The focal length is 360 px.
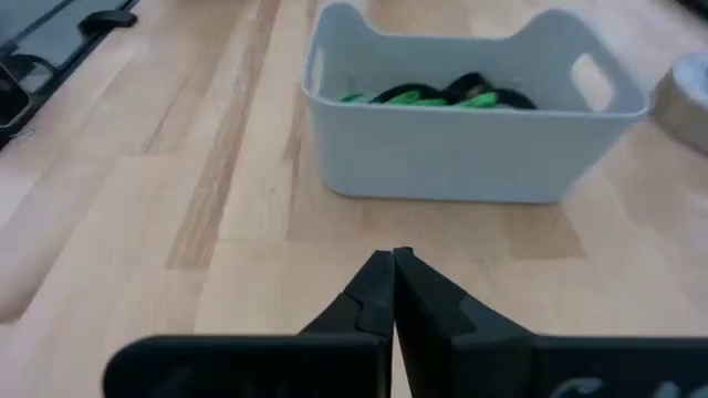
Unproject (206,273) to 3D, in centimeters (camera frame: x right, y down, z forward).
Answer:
(-8.8, 4.3, 21.0)

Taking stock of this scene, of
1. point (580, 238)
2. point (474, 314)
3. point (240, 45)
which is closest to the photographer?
point (474, 314)

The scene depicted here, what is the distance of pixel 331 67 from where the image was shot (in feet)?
0.92

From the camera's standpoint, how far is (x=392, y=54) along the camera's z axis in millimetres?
295

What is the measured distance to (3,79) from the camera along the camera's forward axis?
0.28 meters

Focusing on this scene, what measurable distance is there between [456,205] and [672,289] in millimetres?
134

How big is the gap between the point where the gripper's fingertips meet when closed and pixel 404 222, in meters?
0.13

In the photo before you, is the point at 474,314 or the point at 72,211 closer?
the point at 474,314

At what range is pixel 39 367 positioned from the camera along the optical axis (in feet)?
0.58

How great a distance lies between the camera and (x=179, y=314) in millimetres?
194

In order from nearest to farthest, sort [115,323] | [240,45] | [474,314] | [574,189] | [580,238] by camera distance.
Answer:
[474,314] < [115,323] < [580,238] < [574,189] < [240,45]

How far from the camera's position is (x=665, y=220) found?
245mm

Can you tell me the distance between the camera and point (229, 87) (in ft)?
1.09

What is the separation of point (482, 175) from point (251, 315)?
0.16 metres

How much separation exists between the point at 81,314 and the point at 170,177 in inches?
4.08

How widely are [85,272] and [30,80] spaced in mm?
214

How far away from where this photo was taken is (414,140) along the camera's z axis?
20.1 cm

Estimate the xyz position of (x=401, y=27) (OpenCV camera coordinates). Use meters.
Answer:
(0.053, -0.206, 0.421)

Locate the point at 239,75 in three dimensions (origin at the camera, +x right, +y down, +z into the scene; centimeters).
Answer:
(-11.3, -12.2, 34.5)

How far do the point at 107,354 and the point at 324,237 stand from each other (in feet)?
0.42

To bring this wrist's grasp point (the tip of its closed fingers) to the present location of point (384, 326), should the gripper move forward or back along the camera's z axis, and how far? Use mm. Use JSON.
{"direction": "back", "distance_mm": 48}

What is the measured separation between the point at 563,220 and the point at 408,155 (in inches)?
4.77

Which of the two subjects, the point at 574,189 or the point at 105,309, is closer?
the point at 105,309

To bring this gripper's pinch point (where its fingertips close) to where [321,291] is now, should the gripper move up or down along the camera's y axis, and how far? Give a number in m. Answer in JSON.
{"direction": "down", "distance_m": 0.033}

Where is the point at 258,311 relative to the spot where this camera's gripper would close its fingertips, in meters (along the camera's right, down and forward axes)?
(-0.064, 0.042, 0.088)

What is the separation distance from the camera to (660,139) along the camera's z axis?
300 millimetres

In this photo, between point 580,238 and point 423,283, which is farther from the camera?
point 580,238
